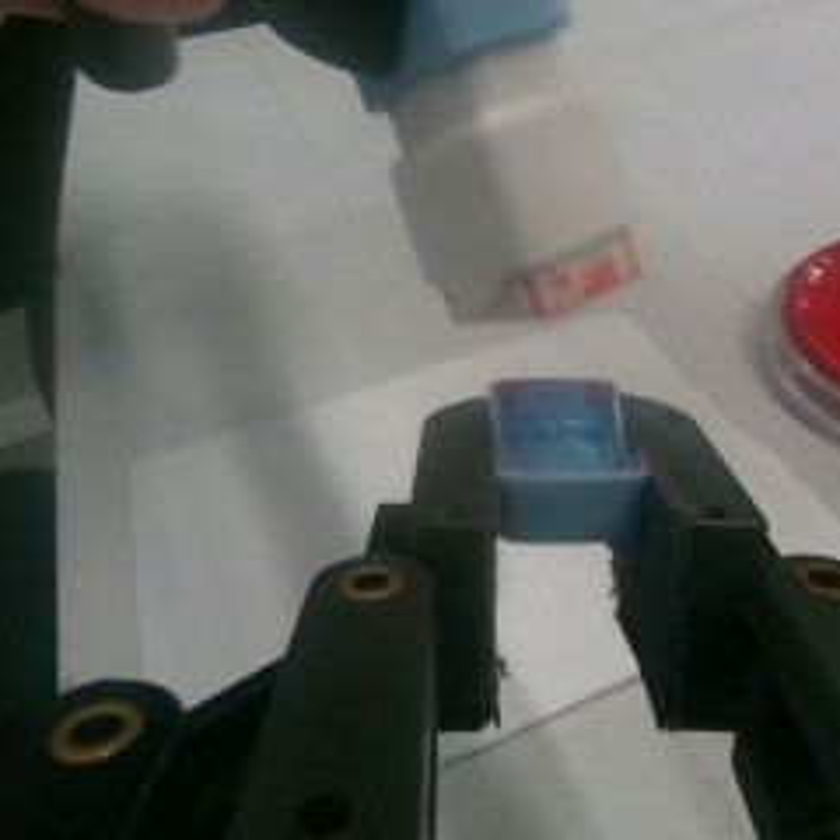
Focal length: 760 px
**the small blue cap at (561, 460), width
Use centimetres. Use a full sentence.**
Edge to edge, the small blue cap at (561, 460) spans 1.7 cm.

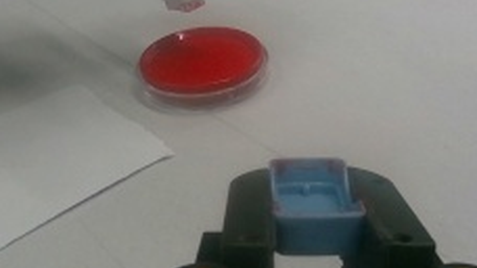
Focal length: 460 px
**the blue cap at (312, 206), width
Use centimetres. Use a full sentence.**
Edge to edge, the blue cap at (312, 206) spans 1.8 cm.

